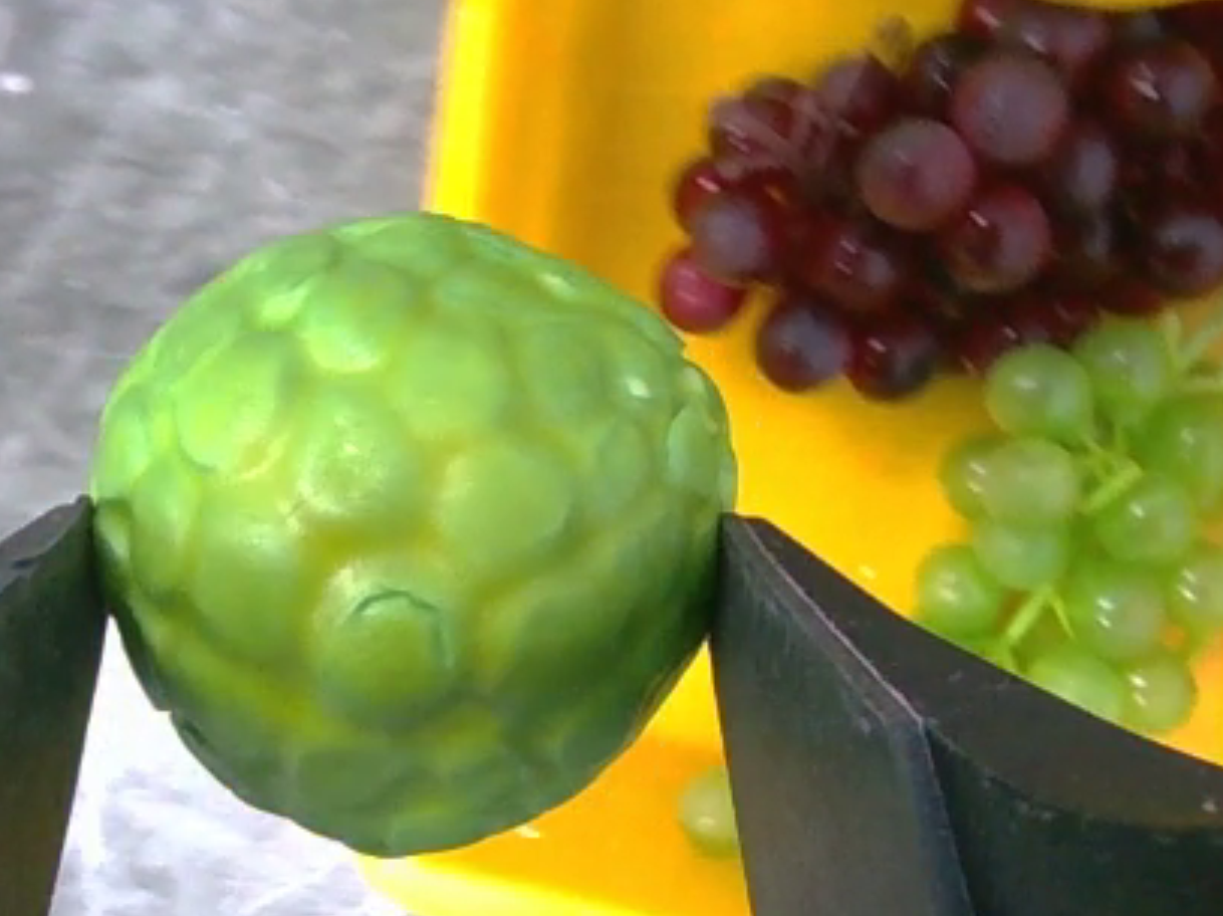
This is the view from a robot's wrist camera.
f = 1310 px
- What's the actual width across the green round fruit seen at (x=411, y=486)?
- Roughly 65 mm.
